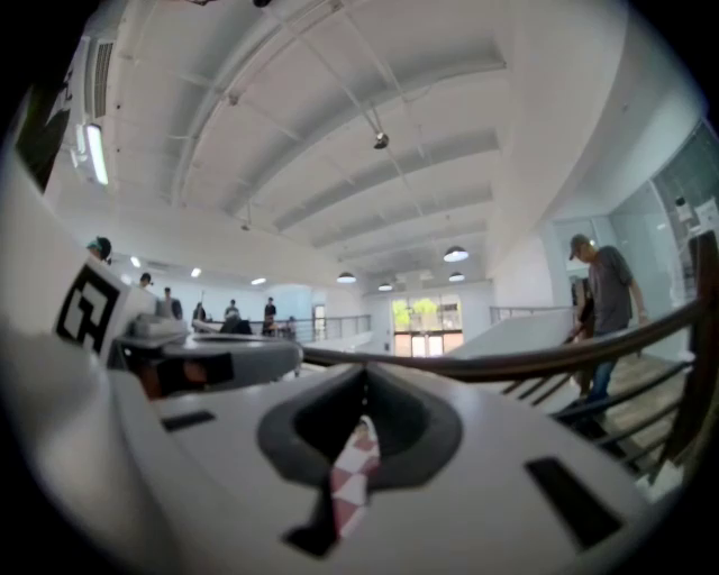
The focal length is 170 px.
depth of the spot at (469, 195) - 3.4 m
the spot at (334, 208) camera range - 3.9 m
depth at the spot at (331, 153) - 2.4 m
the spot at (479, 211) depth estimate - 3.7 m
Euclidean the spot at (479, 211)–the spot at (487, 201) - 0.5 m
